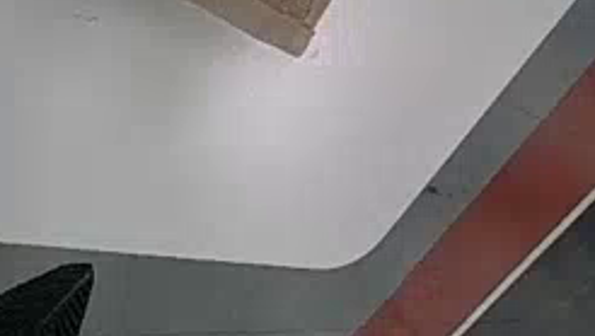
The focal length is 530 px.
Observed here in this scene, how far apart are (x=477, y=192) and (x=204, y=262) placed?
3.673ft

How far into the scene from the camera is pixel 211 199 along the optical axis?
32.2 cm

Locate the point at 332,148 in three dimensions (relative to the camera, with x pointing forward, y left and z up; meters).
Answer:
(0.335, -0.022, 0.013)

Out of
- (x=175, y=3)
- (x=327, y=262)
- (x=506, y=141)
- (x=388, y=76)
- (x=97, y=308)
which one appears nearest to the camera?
(x=175, y=3)

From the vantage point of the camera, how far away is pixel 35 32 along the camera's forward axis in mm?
216

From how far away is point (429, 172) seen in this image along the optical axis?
1.287ft

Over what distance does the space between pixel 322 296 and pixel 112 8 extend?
1996 mm

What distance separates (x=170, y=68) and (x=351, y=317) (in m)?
2.260

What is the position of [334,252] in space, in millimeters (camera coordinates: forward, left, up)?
(413, -29, -64)

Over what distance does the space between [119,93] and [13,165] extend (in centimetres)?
6.2

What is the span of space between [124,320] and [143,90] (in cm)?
157.2

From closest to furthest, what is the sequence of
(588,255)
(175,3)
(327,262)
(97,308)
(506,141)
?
(175,3) → (327,262) → (97,308) → (506,141) → (588,255)

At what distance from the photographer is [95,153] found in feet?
0.879

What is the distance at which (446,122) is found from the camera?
363mm

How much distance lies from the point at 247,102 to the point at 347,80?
0.061 m

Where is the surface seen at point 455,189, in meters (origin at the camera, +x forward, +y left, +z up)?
(2.023, -0.608, -0.080)

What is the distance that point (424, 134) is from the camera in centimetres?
36.3

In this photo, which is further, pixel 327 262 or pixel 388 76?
pixel 327 262

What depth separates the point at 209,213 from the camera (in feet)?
1.082

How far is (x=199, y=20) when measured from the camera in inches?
9.50

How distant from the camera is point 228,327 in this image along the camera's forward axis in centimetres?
197.1

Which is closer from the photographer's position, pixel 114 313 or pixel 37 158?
pixel 37 158

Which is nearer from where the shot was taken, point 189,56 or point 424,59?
point 189,56
